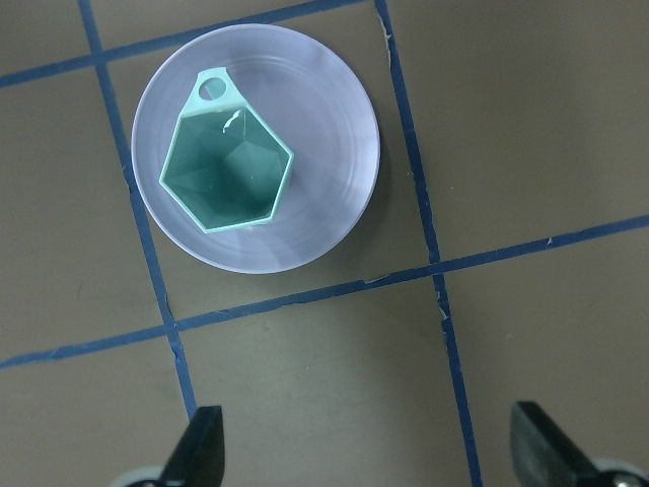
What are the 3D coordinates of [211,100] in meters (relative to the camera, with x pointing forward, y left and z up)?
(0.301, 0.074, 0.092)

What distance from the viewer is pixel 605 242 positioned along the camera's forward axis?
1.358 ft

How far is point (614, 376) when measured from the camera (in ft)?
1.399

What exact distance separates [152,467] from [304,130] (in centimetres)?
33.6

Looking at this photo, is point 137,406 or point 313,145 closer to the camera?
point 313,145

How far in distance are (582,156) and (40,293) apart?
1.613ft

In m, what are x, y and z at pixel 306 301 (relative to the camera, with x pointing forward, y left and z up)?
(0.419, 0.018, -0.050)

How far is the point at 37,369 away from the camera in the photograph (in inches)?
16.72

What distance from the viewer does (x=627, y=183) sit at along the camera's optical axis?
0.409 metres

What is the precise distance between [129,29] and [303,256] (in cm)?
24.0

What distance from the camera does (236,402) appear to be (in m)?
0.428

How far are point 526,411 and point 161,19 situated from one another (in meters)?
0.402

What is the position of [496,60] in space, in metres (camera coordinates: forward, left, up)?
(0.398, -0.143, 0.157)

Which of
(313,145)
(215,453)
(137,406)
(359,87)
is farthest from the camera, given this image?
(137,406)

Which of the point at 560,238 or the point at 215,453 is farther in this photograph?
the point at 560,238

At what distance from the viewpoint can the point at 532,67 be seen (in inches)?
15.70

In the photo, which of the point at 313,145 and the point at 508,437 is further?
the point at 508,437

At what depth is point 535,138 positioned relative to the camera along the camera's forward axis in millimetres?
405

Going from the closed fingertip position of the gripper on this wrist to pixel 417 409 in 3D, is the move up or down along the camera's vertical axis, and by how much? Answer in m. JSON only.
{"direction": "down", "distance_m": 0.092}

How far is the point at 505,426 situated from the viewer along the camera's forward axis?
431 mm

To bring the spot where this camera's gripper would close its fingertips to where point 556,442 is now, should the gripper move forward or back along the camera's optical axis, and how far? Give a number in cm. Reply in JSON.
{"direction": "back", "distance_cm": 4.2}

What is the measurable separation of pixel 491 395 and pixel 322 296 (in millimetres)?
178

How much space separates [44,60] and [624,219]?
1.702 feet

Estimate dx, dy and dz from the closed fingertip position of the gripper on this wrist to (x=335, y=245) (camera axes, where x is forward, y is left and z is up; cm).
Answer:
(22.6, 0.6, 5.8)

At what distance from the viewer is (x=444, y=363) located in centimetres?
42.5

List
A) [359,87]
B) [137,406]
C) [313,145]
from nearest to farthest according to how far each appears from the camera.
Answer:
1. [359,87]
2. [313,145]
3. [137,406]

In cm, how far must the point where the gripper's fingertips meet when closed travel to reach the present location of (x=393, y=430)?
29.8
